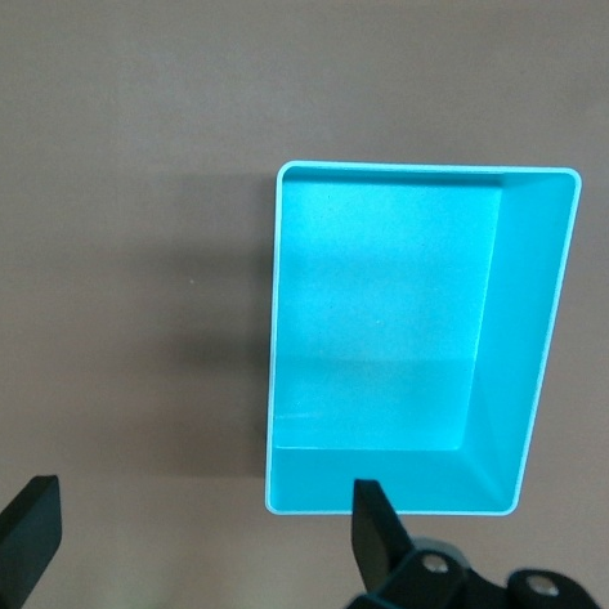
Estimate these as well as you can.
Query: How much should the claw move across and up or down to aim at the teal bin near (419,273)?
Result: Adjust 193 mm right and 58 mm up.
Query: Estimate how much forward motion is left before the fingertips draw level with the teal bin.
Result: Looks like 352 mm.
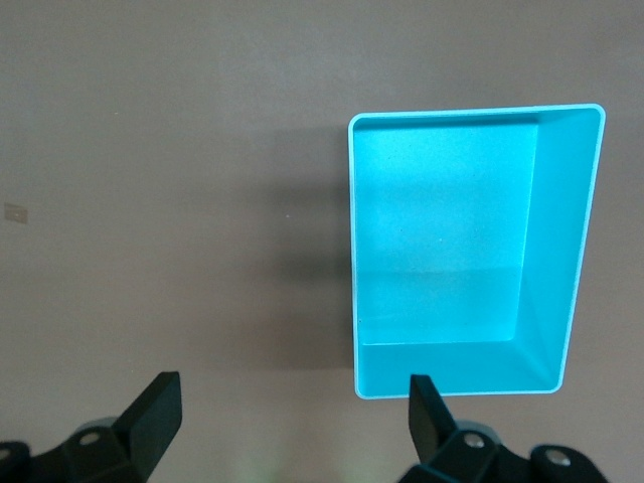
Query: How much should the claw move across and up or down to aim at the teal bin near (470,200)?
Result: Adjust 196 mm right and 75 mm up.
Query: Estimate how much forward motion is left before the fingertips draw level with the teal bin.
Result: Looks like 330 mm.
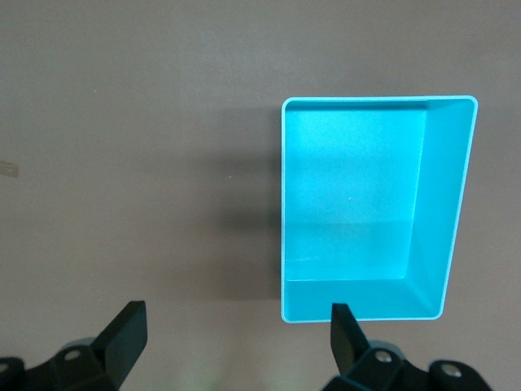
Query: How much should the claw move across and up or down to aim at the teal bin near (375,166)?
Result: Adjust 195 mm right and 68 mm up.
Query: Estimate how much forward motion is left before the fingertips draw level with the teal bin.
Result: Looks like 347 mm.
